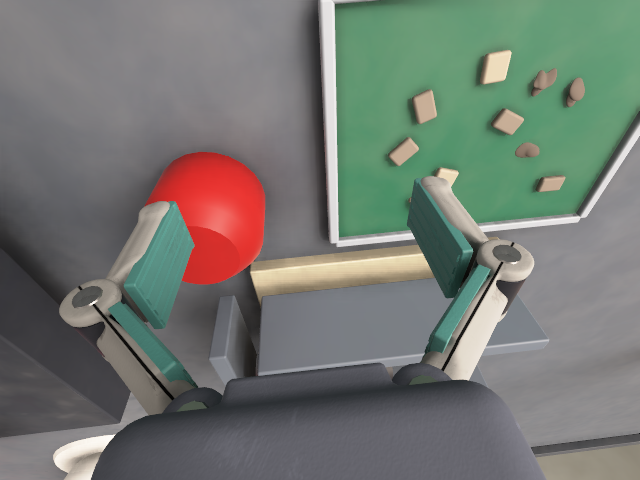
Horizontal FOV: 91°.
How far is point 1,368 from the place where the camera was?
25.2 cm

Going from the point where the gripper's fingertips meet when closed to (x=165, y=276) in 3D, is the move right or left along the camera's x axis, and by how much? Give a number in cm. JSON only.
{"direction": "left", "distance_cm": 4.6}

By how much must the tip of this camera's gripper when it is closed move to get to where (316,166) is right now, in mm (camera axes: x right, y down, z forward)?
(6, -43, 101)

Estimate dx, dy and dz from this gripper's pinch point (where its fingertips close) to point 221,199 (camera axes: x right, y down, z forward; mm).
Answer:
(-51, -12, 55)

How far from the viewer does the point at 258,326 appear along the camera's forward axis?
36.8 centimetres

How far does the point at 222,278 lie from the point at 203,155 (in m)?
0.09

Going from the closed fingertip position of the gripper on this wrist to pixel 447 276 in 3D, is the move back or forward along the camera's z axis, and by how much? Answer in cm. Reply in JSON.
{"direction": "back", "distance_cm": 2.8}

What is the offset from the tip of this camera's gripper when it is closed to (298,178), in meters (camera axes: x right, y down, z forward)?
(-0.008, -0.035, 0.106)

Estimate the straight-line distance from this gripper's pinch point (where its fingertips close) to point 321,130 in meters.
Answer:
0.10

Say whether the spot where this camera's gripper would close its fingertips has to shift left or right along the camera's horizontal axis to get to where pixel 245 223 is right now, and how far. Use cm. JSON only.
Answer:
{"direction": "left", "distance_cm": 3.8}

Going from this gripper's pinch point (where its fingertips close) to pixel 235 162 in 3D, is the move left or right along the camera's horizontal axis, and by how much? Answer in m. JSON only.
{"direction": "left", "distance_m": 0.051}

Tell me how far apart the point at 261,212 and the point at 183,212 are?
0.06m

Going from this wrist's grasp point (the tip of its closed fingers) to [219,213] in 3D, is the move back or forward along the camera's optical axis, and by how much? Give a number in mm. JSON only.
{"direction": "forward", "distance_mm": 53}

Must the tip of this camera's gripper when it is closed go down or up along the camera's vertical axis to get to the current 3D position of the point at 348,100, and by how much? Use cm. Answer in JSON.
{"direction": "up", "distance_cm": 7.5}

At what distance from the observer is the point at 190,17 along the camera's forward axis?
169mm

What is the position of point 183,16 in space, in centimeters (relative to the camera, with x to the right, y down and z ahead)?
(-7.3, -12.0, 16.9)

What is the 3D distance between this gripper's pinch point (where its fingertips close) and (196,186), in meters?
0.09

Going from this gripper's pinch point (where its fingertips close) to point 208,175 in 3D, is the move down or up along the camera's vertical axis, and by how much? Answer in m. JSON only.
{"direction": "up", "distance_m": 0.029}

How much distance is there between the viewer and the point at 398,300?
26.9cm

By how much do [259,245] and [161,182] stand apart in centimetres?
7.4
